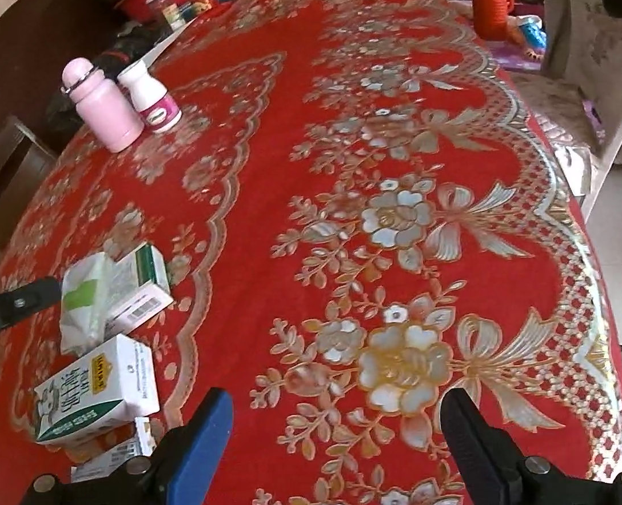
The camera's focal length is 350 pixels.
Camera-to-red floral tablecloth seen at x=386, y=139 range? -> approx. 29.3cm
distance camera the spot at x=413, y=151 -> approx. 27.5cm
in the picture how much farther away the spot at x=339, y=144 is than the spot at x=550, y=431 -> approx. 17.3cm
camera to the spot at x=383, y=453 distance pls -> approx. 15.5cm
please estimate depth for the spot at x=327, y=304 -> approx. 21.6cm
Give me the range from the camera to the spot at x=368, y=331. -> approx. 19.7cm
